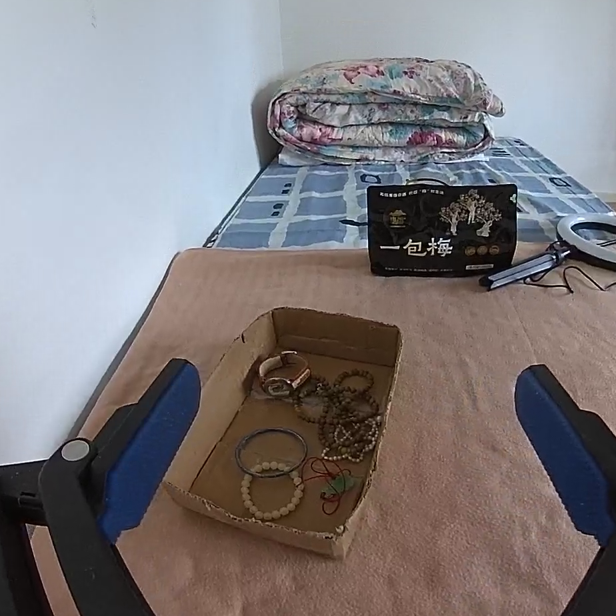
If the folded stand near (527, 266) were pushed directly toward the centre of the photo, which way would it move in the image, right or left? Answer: left
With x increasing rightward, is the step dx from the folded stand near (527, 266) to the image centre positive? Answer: no
